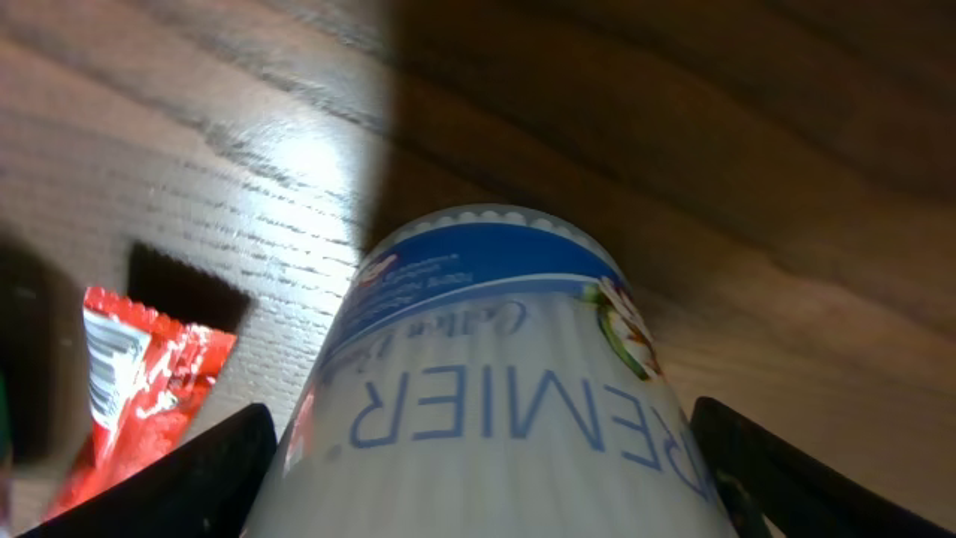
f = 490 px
If I rotate the picture 270 degrees clockwise, is the gripper above or below the barcode at (117, 342)?
Above.
If this photo were printed on thin paper and viewed from the printed side, on which side would the barcode at (117, 342) be: left or right?
Left.
Does the left side of the frame lie nearer to the red sachet at (157, 357) than the right side does?
Yes.
